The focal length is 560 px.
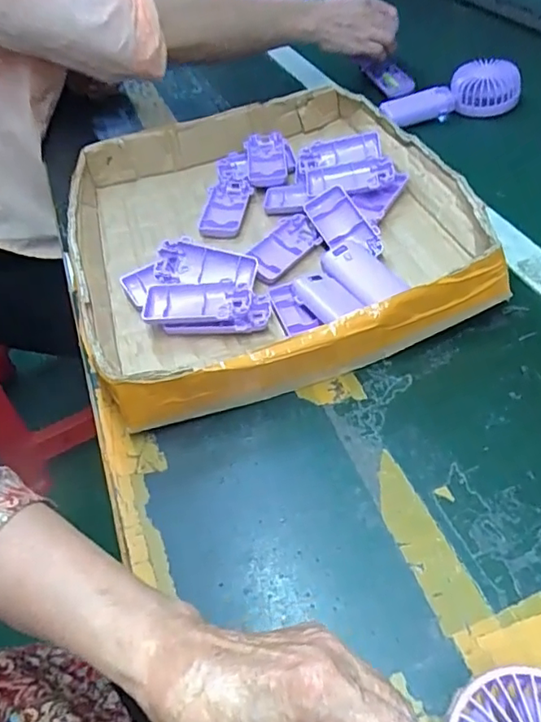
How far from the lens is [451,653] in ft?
1.099

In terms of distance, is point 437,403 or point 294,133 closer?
point 437,403

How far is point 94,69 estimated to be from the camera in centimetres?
68.5

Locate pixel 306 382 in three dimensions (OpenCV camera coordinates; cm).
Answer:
(3.0, 1.7, 46.8)

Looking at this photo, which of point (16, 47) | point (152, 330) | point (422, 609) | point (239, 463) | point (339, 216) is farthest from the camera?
point (16, 47)

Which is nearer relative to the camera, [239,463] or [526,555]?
[526,555]

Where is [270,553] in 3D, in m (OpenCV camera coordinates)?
(0.000, 0.125, 0.381)

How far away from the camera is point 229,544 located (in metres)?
0.386

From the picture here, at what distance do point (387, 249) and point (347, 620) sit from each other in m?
0.333

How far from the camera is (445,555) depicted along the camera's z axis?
36.8 cm

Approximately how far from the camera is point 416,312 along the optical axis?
0.441 meters

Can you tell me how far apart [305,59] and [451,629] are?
0.788 metres

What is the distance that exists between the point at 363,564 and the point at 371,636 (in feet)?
0.135

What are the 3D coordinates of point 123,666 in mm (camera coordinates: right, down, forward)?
(-68, 141, 275)

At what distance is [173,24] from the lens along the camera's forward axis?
2.401 ft

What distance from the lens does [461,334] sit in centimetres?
48.7

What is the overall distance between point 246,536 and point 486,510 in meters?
0.161

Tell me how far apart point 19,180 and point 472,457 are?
723mm

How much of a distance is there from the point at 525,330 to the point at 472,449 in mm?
135

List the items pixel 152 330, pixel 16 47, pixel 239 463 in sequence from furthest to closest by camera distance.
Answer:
pixel 16 47 > pixel 152 330 > pixel 239 463

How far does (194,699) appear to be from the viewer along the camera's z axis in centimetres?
25.8

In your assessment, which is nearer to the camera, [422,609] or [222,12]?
[422,609]

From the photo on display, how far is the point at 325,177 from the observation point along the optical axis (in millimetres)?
629
